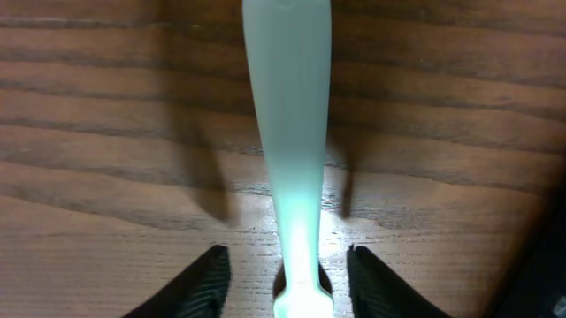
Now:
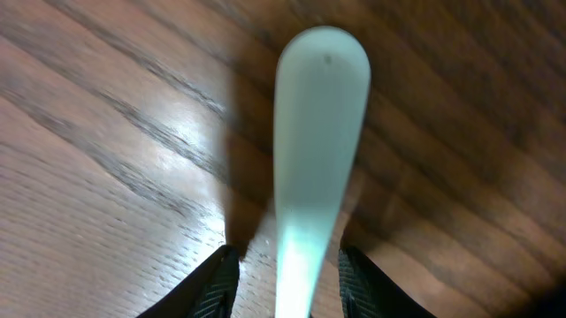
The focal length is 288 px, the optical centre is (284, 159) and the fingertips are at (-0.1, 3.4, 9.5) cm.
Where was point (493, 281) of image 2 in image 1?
[510, 160]
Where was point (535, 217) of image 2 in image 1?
[510, 78]
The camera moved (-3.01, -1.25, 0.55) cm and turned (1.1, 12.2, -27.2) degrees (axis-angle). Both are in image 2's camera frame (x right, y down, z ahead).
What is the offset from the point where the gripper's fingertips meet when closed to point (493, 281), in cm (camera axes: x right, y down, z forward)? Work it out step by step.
In image 1: (510, 160)
Lens distortion: small
With the camera's turn undone = (510, 160) rotated by (-1.1, -12.2, 27.2) degrees = (404, 243)
Shift in x = 404 - 493 = -89 px
Pixels from centre = 404 - 284 = 120 px
Depth = (focal length · move right - pixels from centre · move ahead) / shift = (288 · (-3.01) - 120 · 0.55) / (-89) = (-866.88 - 66) / (-89) = -932.88 / (-89) = 10.5 cm
Right of the camera = (x - centre x) · depth / focal length = (493 - 284) · 10.5 / 288 = 7.6 cm
Down from the camera = (y - centre y) · depth / focal length = (281 - 159) · 10.5 / 288 = 4.4 cm
Offset = (right, down, depth) - fingertips = (7.6, 4.4, 10.5) - (-0.1, 3.4, 9.5) = (7.7, 1.0, 1.0) cm
Would the fingertips close on that exact spot? no
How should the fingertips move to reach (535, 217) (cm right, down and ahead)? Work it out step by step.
In image 1: (510, 78)
Lens distortion: small
With the camera's turn undone = (510, 78) rotated by (-1.1, -12.2, 27.2) degrees = (434, 178)
Shift in x = 434 - 535 = -101 px
Pixels from centre = 434 - 284 = 150 px
Depth = (focal length · move right - pixels from centre · move ahead) / shift = (288 · (-3.01) - 150 · 0.55) / (-101) = (-866.88 - 82.5) / (-101) = -949.38 / (-101) = 9.4 cm
Right of the camera = (x - centre x) · depth / focal length = (535 - 284) · 9.4 / 288 = 8.2 cm
Down from the camera = (y - centre y) · depth / focal length = (217 - 159) · 9.4 / 288 = 1.9 cm
Offset = (right, down, depth) - fingertips = (8.2, 1.9, 9.4) - (-0.1, 3.4, 9.5) = (8.3, -1.5, -0.1) cm
Would the fingertips close on that exact spot? no
